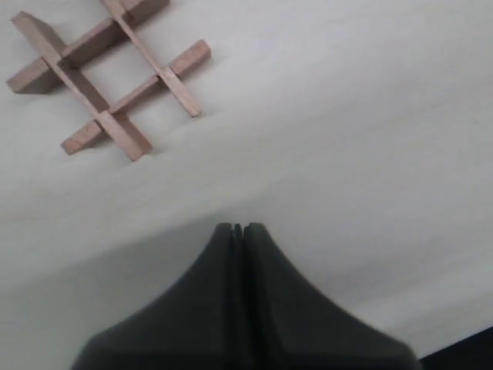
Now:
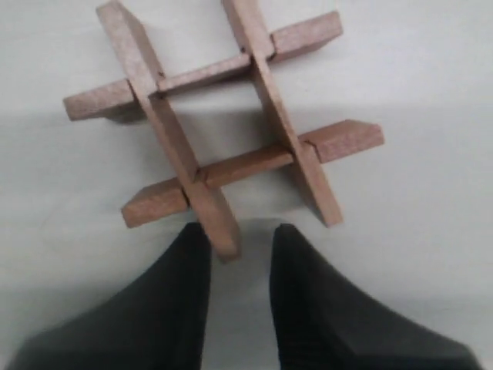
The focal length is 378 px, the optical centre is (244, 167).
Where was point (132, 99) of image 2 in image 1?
[47, 68]
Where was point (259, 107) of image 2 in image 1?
[141, 55]
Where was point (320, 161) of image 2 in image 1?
[176, 71]
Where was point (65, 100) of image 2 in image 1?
[7, 82]
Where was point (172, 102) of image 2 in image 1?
[83, 71]
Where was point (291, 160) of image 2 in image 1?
[157, 80]
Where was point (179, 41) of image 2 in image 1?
[73, 28]
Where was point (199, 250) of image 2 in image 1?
on the gripper
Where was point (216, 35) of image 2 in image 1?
[95, 16]
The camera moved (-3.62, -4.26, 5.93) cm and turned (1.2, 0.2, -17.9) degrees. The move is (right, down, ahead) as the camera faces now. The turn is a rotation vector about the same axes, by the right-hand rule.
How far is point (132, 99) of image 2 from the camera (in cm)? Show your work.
Match in image 1: (47, 68)
Lens distortion: small
Corrected for the turn = (47, 68) rotated by (-1.2, -0.2, 17.9) degrees = (85, 21)
Shift in y = 21 − 99 = -78 px
Pixels from centre = 21 − 167 = -146 px
Depth = (focal length × move down − pixels from centre × move ahead) ÷ shift = (378 × (-4.26) − (-146) × 5.93) ÷ (-78) = (-1610.28 − (-865.78)) ÷ (-78) = -744.5 ÷ (-78) = 9.5 cm
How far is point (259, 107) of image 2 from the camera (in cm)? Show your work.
Match in image 1: (141, 55)
Lens distortion: small
Corrected for the turn = (141, 55) rotated by (-1.2, -0.2, 17.9) degrees = (178, 37)
Shift in x = 178 − 259 = -81 px
Pixels from centre = 178 − 244 = -66 px
Depth = (focal length × move right − pixels from centre × move ahead) ÷ shift = (378 × (-3.62) − (-66) × 5.93) ÷ (-81) = (-1368.36 − (-391.38)) ÷ (-81) = -976.98 ÷ (-81) = 12.1 cm
